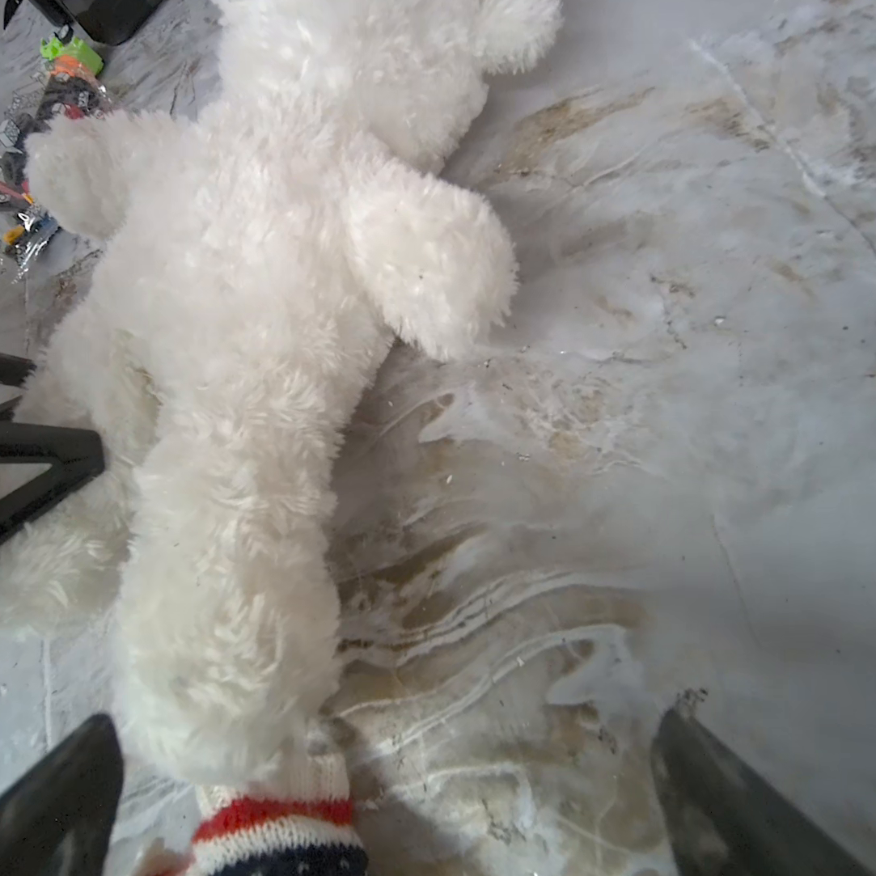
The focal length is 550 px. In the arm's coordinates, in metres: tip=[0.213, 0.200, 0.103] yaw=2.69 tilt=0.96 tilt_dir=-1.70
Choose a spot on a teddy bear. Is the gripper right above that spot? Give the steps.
Teddy bear: at (295, 245)
Going straight down, the gripper lands at: (506, 718)
Offset right in the picture ≈ -0.037 m
Offset up in the picture ≈ 0.129 m
Picture right, in the arm's axes = (cos(yaw), sin(yaw)) = (cos(2.69), sin(2.69)) = (-0.900, 0.436)
Picture up, in the arm's axes = (-sin(yaw), cos(yaw)) = (-0.436, -0.900)
Move = offset right × picture right + offset up × picture up = -0.037 × (-0.900, 0.436) + 0.129 × (-0.436, -0.900) = (-0.023, -0.132) m
Target = tip + move = (0.213, 0.200) + (-0.023, -0.132) = (0.190, 0.068) m
Distance to move = √((-0.023)² + (-0.132)²) = 0.134 m
Lined up (within 0.02 m)? 0.134 ≥ 0.02, so no
